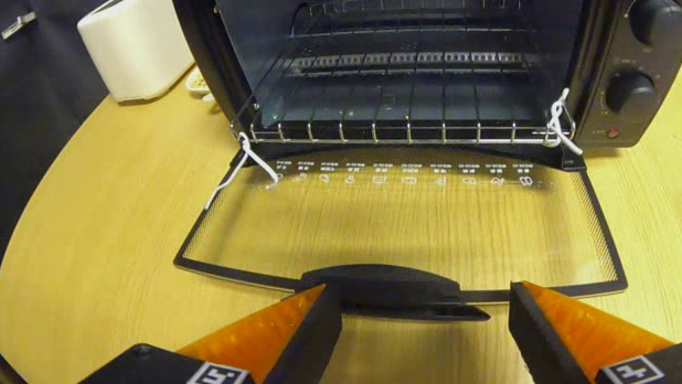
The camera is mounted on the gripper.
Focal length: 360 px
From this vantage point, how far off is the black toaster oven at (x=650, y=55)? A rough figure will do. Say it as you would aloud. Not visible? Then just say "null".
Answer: Fourteen centimetres
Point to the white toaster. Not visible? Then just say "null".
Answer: (x=138, y=38)
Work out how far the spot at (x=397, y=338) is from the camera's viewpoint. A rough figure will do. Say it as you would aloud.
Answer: Twenty-one centimetres
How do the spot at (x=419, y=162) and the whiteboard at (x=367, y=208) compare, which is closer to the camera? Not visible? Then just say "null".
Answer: null
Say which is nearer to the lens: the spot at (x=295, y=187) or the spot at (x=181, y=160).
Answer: The spot at (x=295, y=187)
